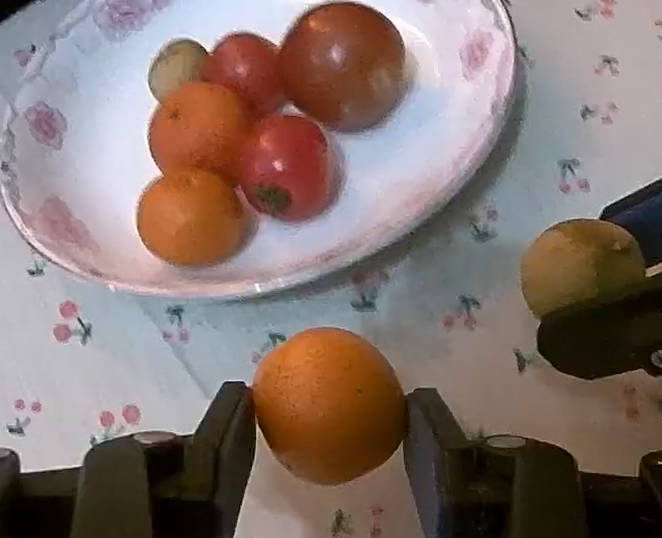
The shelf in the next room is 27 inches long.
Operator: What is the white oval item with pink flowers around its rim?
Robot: A plate
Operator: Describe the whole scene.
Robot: A gripper holds an orange fruit above a table covered with a pale cloth printed with small cherries. Behind it, a white floral plate holds several round orange, red, brownish and yellow-green items. At the right, another dark gripper is by a yellowish round fruit.
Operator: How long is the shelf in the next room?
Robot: 27 inches
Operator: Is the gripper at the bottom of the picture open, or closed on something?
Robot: Closed on something
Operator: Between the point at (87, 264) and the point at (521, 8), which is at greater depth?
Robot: point at (521, 8)
